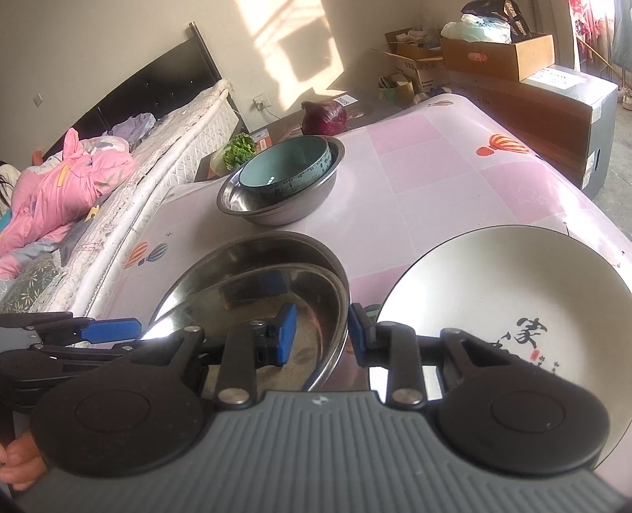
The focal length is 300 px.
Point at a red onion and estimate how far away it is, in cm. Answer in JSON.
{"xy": [326, 118], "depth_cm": 55.5}
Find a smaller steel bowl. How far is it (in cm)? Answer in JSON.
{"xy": [233, 202], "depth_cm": 36.1}
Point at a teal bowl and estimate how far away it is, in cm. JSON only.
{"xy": [295, 163], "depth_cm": 37.7}
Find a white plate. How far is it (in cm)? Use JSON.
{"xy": [527, 289], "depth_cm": 16.9}
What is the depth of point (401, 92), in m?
1.413
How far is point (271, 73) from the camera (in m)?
1.618
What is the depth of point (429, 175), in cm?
32.2
